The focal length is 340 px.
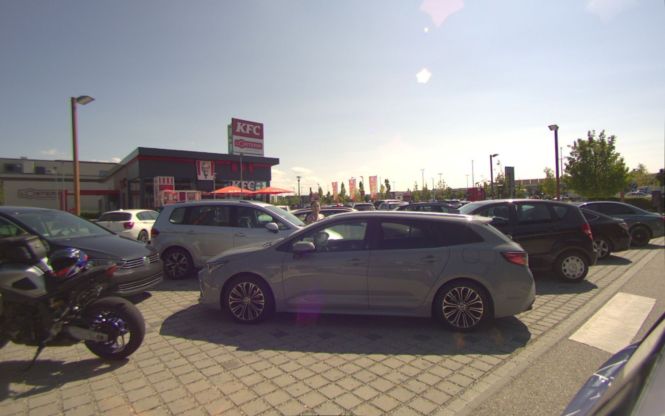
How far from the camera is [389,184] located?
235 feet

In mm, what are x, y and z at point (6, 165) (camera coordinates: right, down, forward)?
(-48978, -5588, 52372)

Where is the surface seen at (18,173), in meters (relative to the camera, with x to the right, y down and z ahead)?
(-46.67, -4.36, 51.82)

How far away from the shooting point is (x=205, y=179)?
36089mm

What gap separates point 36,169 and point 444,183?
6295cm

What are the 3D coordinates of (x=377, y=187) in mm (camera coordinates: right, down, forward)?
(8919, -2846, 62170)

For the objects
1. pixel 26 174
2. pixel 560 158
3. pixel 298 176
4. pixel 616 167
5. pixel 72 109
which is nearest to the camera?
pixel 72 109

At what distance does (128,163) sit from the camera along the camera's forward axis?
34636mm

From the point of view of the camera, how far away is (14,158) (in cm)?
5417

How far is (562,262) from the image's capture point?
6.49 meters

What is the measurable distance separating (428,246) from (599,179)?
20017 mm

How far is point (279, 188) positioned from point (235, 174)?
5748 millimetres

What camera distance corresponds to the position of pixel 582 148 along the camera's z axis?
20.1m

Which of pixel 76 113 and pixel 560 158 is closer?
pixel 76 113

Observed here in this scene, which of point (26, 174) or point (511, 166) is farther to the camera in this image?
point (26, 174)

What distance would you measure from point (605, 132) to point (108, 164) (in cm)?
7034

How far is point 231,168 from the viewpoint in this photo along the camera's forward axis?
38066 mm

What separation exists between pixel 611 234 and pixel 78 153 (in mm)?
19022

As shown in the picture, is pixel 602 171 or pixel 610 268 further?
pixel 602 171

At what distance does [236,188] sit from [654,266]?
30391mm

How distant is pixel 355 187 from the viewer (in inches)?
2713

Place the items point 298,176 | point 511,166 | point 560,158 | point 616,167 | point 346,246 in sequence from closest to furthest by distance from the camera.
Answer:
1. point 346,246
2. point 616,167
3. point 560,158
4. point 298,176
5. point 511,166

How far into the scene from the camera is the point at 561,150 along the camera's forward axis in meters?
21.5
